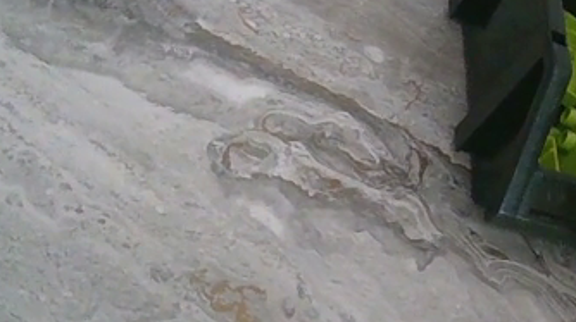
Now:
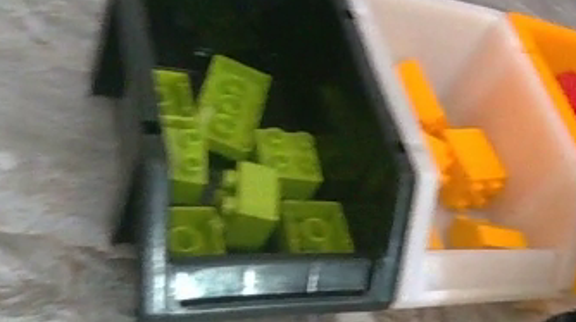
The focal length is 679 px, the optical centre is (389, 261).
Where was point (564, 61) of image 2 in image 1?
out of view
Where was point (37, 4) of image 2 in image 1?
out of view
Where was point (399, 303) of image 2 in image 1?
out of view
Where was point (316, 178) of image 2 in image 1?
out of view
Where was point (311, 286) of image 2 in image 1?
out of view
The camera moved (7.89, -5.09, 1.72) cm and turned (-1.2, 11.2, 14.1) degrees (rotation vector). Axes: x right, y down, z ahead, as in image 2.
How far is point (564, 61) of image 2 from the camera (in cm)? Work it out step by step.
Match in image 1: out of view, so can't triangulate
Estimated depth: about 47.3 cm
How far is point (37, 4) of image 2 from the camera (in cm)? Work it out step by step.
Match in image 1: out of view, so can't triangulate
Estimated depth: about 36.1 cm
